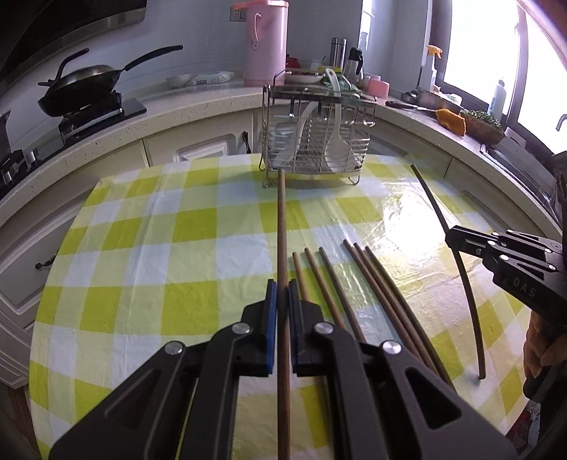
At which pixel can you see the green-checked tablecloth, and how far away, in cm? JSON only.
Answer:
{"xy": [177, 230], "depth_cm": 25.2}

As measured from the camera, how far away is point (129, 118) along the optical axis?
0.353 meters

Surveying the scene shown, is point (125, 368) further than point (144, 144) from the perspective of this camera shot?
No

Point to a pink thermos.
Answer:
(266, 42)

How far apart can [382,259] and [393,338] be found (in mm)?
98

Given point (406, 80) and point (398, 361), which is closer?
point (398, 361)

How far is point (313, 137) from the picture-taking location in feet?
0.930

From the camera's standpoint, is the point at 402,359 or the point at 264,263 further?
the point at 264,263

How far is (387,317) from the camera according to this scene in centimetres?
18.6

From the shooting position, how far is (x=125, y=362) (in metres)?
0.133

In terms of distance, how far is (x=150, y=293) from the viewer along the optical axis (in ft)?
0.619

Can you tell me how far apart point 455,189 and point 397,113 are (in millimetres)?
253

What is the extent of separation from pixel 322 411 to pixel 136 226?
0.996ft

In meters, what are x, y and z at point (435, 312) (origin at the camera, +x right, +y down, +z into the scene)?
(0.170, 0.088, 0.187)

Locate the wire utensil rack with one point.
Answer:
[315,142]

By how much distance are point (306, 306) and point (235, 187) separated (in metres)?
0.261

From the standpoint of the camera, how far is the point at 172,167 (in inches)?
14.29

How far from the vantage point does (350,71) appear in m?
0.639

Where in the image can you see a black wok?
(85, 85)

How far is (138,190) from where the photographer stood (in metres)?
0.311

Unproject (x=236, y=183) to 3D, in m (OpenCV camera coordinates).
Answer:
(-0.071, -0.078, 0.331)
